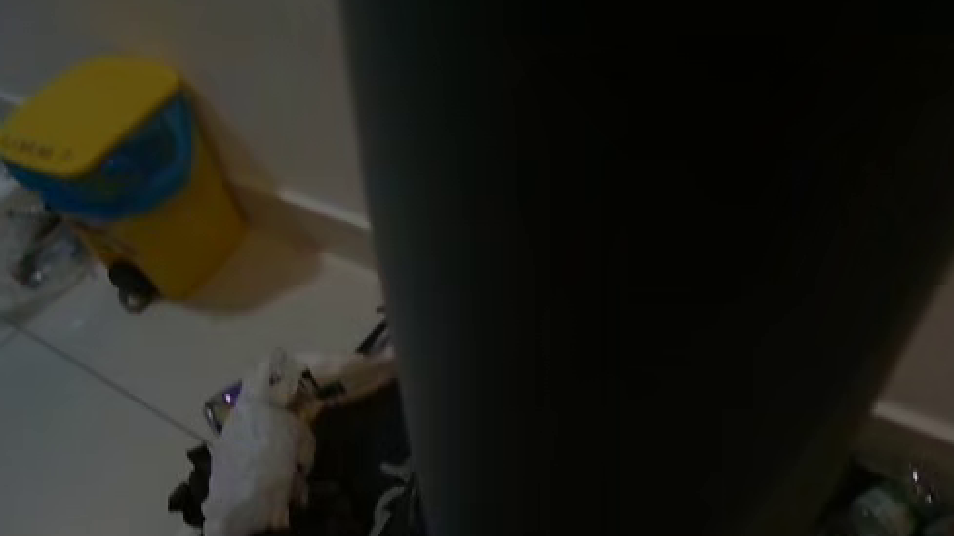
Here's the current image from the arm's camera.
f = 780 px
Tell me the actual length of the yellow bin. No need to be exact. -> The overall length of the yellow bin works out to 0.26 m.
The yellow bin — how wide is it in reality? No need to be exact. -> The breadth of the yellow bin is about 0.17 m.
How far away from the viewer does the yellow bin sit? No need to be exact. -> The yellow bin appears at a camera distance of 0.78 m.
